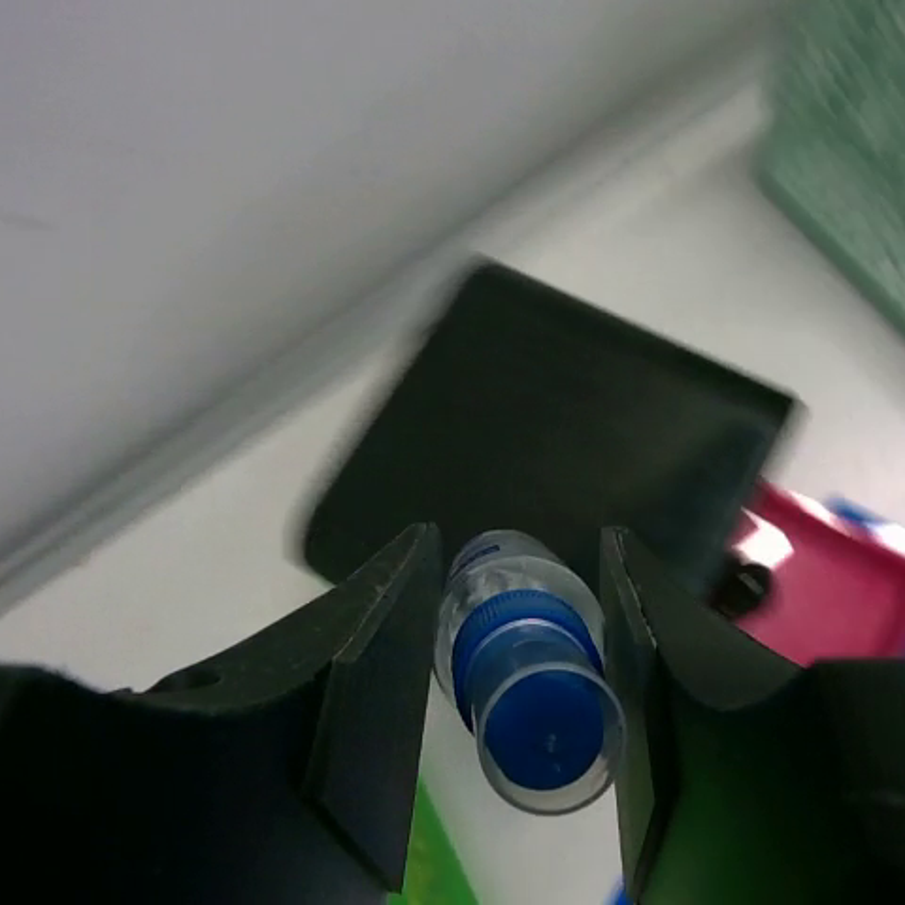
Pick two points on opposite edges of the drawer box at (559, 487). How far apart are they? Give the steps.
Physical span ~ 17.9 cm
Endpoints: (381, 406), (720, 561)
Apparent span = sqrt((720 - 381)**2 + (561 - 406)**2) = 373 px
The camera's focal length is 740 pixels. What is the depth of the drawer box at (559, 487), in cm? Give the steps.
Depth = focal length * physical span / apparent span = 740 * 17.9 / 373 = 35.5 cm
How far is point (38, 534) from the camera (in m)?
0.594
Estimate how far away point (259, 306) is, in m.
0.564
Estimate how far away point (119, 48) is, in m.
0.372
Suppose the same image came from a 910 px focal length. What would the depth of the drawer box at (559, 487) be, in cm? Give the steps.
Depth = focal length * physical span / apparent span = 910 * 17.9 / 373 = 43.7 cm
